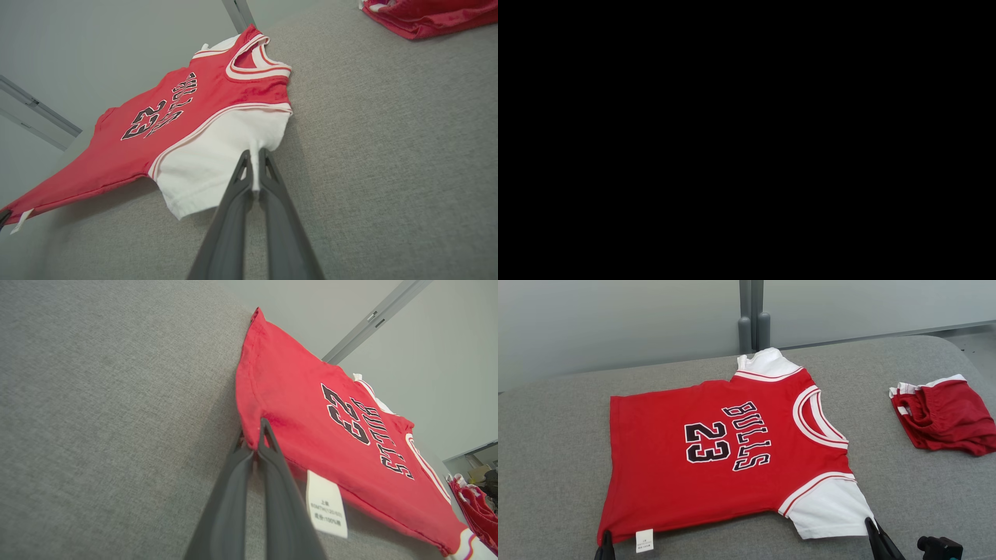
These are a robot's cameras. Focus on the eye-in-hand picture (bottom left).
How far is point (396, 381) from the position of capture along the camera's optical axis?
2.442ft

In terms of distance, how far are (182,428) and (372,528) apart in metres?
0.220

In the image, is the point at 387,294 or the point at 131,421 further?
the point at 387,294

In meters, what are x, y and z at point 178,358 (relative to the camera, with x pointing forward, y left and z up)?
(0.174, 0.064, 0.051)

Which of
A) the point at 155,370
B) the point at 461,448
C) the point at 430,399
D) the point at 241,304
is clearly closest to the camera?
the point at 155,370

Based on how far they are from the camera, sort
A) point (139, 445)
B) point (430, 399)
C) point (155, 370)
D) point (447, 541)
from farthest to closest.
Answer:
point (430, 399), point (447, 541), point (155, 370), point (139, 445)

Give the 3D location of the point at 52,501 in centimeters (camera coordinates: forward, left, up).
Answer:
(8.8, 9.7, -4.3)

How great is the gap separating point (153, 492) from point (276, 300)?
27.06 inches

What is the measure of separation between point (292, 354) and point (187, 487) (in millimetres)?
243

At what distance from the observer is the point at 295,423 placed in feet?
0.609

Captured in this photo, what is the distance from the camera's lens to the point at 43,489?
0.088m

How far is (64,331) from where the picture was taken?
0.436 ft

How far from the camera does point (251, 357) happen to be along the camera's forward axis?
0.217 metres

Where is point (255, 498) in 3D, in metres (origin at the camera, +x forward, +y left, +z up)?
(0.145, -0.005, -0.064)

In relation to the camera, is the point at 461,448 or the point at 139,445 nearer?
the point at 139,445

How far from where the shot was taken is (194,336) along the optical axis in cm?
20.4

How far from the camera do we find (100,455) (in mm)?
109

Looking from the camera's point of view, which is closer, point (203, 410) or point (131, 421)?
point (131, 421)

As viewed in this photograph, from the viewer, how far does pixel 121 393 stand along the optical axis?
5.18 inches

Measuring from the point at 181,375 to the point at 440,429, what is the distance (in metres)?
1.212

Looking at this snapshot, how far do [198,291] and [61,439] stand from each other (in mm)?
262

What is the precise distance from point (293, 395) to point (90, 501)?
19.2cm

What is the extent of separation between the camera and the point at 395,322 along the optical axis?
0.608 meters
